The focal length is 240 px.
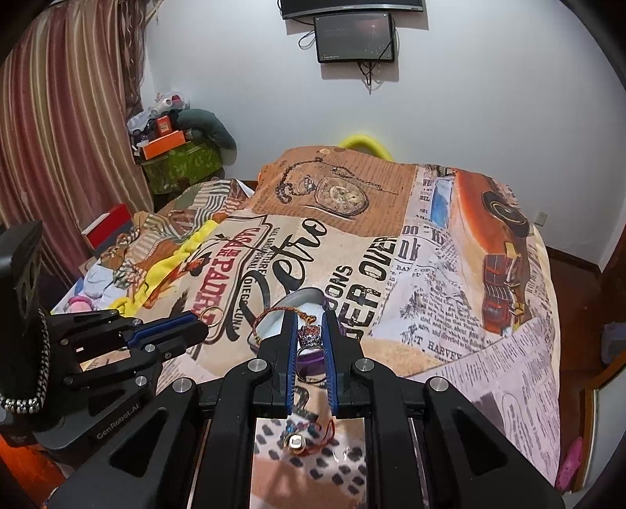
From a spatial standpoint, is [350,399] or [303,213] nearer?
[350,399]

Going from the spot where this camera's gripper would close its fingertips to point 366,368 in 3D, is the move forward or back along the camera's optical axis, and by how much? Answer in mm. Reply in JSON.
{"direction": "back", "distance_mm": 52}

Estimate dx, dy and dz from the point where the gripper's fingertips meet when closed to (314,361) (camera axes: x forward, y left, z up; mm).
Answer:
(75, -7, -56)

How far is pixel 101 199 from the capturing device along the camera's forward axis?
1.232 m

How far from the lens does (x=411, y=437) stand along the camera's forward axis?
0.151 ft

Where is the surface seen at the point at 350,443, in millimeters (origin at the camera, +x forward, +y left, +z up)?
(155, -38, -153)

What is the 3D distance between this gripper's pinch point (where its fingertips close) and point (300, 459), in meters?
0.129

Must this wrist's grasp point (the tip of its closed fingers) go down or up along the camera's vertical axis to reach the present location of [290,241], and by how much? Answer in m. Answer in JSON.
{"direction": "up", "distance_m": 0.068}

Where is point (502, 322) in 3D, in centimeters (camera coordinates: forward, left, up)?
(24.1, -27.2, -8.8)

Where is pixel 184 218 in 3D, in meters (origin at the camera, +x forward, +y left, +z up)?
(0.942, 0.521, 0.174)

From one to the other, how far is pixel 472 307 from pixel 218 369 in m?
0.341

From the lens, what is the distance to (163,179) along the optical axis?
1.391m

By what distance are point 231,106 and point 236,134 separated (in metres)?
0.209

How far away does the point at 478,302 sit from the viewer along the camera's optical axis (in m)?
0.281

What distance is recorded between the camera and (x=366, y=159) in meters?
0.665

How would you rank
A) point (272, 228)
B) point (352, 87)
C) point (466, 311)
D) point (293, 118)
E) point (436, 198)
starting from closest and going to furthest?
point (466, 311)
point (272, 228)
point (436, 198)
point (352, 87)
point (293, 118)

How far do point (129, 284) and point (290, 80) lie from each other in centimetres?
130.6

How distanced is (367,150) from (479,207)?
890 millimetres

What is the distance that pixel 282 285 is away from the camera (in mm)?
327

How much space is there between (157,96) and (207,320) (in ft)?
6.437

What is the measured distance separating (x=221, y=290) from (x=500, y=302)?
0.418m

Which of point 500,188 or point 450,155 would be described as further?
point 450,155

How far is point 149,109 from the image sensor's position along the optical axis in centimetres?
128.6

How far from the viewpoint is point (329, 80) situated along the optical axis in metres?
1.050

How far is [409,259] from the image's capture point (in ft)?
1.158

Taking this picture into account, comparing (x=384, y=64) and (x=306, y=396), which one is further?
(x=384, y=64)

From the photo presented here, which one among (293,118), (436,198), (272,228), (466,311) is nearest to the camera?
(466,311)
